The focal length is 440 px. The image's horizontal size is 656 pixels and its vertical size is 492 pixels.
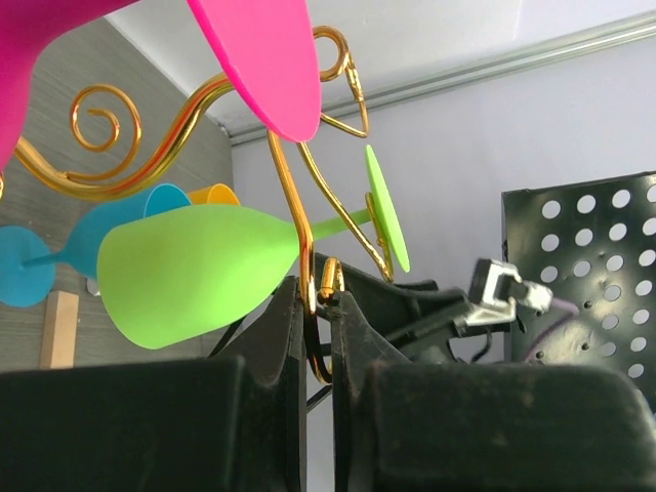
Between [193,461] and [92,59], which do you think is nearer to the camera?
[193,461]

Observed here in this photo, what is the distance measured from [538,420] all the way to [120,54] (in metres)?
0.72

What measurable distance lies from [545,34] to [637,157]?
0.27 metres

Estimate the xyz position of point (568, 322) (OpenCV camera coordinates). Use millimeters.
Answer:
(321, 102, 585)

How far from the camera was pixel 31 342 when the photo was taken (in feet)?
1.31

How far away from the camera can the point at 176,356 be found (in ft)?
1.99

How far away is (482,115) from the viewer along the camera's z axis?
0.84 m

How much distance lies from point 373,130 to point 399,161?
0.287ft

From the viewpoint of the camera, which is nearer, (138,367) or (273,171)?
(138,367)

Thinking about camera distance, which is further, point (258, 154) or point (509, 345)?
point (258, 154)

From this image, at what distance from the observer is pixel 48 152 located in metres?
0.46

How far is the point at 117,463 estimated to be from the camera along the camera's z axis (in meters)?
0.03

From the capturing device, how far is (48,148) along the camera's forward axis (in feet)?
1.53

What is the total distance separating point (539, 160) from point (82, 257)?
74.3 centimetres

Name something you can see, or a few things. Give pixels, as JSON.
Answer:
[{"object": "green glass", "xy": [195, 272]}, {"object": "rack", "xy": [312, 269]}]

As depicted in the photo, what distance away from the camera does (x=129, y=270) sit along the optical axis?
0.825ft

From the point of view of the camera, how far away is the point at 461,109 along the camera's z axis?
0.85m

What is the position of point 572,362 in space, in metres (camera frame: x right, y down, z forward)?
(0.339, 0.161, 0.606)
